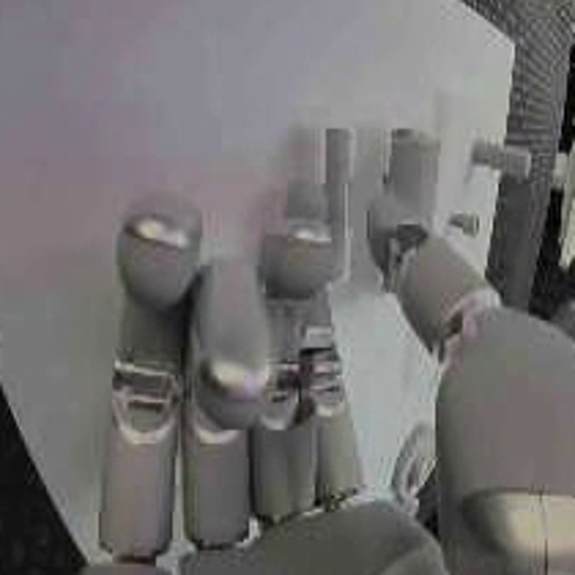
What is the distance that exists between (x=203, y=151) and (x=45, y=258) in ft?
0.175

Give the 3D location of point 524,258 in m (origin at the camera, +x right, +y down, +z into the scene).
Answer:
(0.366, -0.038, 0.488)

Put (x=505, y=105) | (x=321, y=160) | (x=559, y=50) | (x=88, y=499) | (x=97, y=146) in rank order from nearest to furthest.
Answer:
1. (x=97, y=146)
2. (x=88, y=499)
3. (x=321, y=160)
4. (x=505, y=105)
5. (x=559, y=50)

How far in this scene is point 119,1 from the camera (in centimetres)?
8.4

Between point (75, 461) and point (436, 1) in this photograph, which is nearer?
point (75, 461)

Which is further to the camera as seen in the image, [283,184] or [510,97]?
[510,97]

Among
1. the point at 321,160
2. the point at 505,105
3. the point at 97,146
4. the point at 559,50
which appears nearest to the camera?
the point at 97,146

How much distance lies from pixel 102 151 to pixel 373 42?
119 millimetres

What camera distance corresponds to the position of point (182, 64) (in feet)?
0.331

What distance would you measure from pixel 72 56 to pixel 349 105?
108mm

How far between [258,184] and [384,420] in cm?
18.0

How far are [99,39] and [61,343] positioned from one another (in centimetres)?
6.7

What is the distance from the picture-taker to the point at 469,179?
0.825ft

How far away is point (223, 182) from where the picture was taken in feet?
0.395

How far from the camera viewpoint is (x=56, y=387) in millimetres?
100

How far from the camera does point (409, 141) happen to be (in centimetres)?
14.4

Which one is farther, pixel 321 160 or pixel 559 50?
pixel 559 50

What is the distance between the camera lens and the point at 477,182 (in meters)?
0.267

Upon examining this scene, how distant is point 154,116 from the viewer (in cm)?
10.0

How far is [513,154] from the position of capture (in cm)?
20.4

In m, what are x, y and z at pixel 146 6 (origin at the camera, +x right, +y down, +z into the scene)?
(-0.042, -0.062, 0.089)

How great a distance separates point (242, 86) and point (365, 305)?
0.385 ft

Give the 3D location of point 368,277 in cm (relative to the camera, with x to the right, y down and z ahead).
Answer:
(4.3, -0.4, 19.1)
